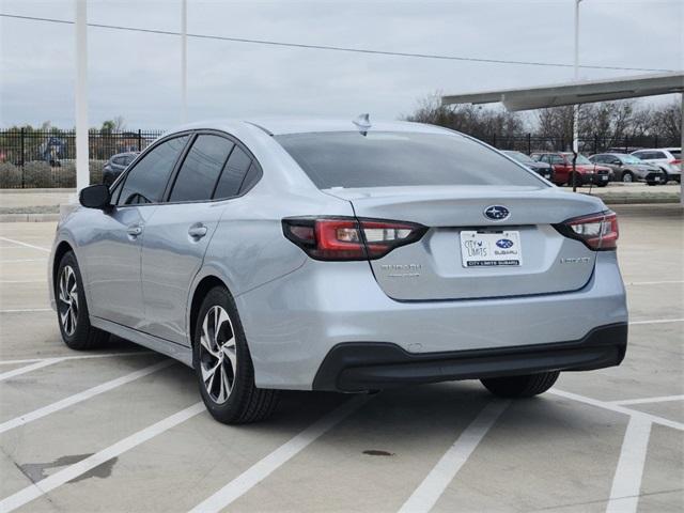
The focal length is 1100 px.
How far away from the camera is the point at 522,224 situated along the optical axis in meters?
5.32

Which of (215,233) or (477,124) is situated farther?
(477,124)

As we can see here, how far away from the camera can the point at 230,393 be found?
18.4 feet

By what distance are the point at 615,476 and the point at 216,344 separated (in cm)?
214

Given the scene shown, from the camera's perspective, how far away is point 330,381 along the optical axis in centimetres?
501

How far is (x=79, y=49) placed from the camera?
21.6 m

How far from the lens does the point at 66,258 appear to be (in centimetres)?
804

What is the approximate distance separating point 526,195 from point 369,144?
1.03 m

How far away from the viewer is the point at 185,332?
6.16m

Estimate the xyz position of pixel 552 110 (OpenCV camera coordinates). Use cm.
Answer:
(1358, -943, 7119)

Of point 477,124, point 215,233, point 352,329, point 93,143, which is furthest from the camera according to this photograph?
point 477,124

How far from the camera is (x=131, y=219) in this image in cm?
698

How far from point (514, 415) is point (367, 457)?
4.02ft

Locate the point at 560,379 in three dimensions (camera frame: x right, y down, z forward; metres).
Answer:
(1.39, 0.79, 7.02)

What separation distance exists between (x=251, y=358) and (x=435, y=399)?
4.88 feet

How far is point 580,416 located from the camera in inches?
237

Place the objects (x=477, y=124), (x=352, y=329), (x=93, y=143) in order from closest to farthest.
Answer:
(x=352, y=329), (x=93, y=143), (x=477, y=124)

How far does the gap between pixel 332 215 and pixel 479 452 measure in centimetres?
133

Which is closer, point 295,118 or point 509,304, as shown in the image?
point 509,304

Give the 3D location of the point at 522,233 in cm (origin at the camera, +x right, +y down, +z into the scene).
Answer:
(87, -11, 534)

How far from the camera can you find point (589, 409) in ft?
20.3

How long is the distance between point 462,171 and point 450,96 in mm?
27672

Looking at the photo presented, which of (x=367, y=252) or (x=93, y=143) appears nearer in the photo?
(x=367, y=252)
